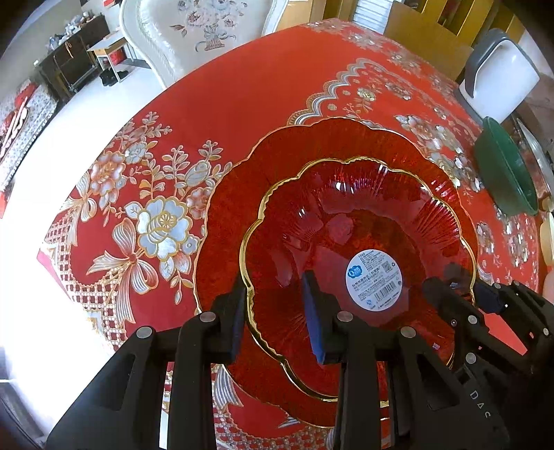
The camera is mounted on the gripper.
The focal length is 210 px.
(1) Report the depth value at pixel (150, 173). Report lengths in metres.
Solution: around 0.17 m
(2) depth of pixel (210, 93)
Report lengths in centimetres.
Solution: around 21 cm
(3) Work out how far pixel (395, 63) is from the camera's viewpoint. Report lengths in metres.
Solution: around 0.28 m
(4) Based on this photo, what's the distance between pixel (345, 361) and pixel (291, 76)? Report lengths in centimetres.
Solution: around 29 cm
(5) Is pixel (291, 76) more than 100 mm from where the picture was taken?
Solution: yes
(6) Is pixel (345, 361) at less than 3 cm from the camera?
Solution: no
